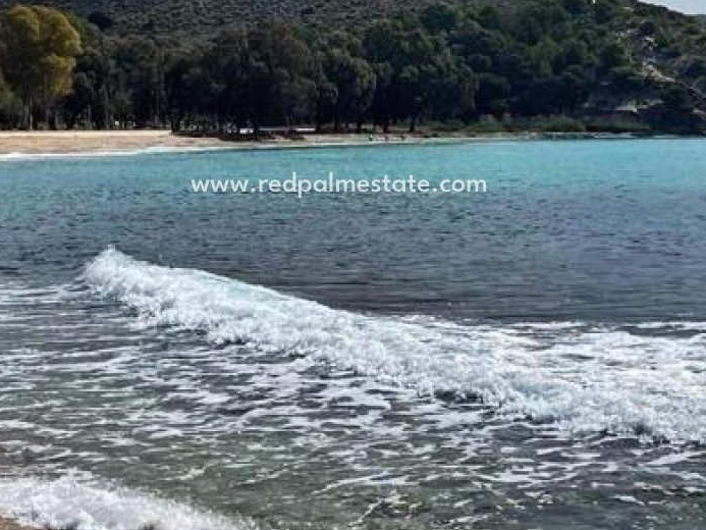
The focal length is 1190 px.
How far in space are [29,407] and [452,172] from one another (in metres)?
59.3

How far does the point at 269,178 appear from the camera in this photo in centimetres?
6366

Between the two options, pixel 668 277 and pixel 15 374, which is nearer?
pixel 15 374

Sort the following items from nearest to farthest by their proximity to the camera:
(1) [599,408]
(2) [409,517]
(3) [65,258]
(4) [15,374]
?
(2) [409,517], (1) [599,408], (4) [15,374], (3) [65,258]

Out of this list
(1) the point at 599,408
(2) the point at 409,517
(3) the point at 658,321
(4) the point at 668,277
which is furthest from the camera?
(4) the point at 668,277

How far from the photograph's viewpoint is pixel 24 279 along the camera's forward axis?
23137mm

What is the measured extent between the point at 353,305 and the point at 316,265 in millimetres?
5738

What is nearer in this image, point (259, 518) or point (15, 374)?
point (259, 518)

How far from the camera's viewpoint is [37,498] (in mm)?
9132

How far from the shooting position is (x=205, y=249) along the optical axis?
28.6 meters

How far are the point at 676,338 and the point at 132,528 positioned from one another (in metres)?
9.38

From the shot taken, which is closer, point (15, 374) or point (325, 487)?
point (325, 487)

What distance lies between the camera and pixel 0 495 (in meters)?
9.21

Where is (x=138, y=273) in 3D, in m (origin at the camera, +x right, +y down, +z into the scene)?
(-4.04, 0.15, 22.44)

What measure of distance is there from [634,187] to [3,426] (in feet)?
142

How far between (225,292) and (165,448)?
31.8ft

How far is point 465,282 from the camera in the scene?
72.1 ft

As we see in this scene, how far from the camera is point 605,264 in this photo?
79.0 ft

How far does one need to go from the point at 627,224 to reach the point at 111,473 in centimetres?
2543

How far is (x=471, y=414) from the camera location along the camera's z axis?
12.0 m

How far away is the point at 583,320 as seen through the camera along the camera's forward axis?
17.3 m

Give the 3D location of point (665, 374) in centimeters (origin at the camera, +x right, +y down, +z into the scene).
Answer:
(347, 121, 1341)

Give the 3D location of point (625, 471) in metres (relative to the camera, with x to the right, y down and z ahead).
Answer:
(2.22, 1.67, 9.89)
